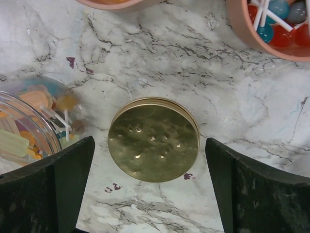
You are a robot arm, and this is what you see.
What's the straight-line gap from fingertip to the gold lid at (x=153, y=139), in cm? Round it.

About 2 cm.

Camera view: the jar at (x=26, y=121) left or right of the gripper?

Left.

